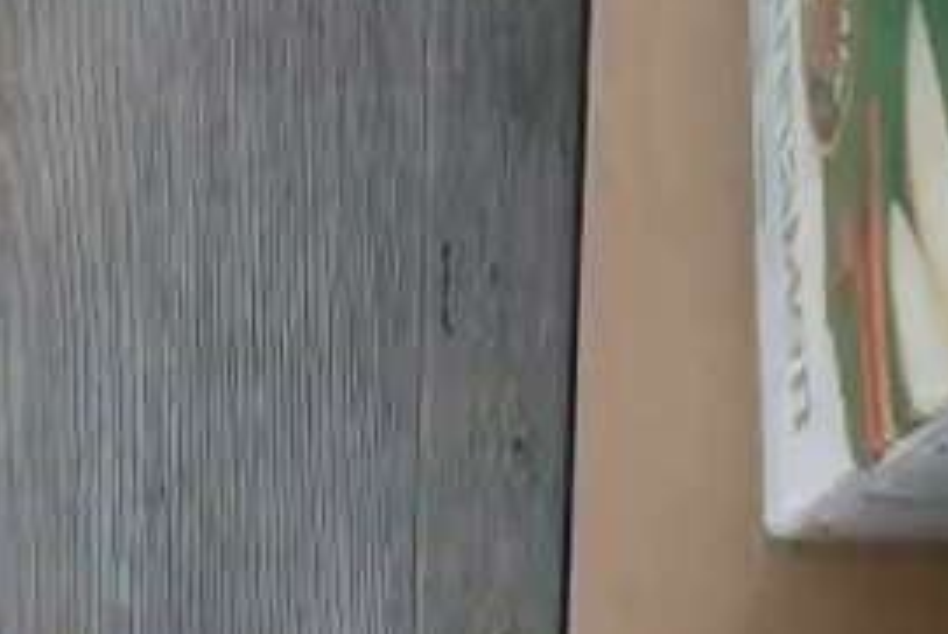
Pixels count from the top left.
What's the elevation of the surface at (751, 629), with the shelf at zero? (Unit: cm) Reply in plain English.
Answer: Measured up from the shelf, the surface at (751, 629) is at 0.0 centimeters.
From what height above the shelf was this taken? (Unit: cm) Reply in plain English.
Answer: The lens's height over the shelf is 32.2 centimeters.
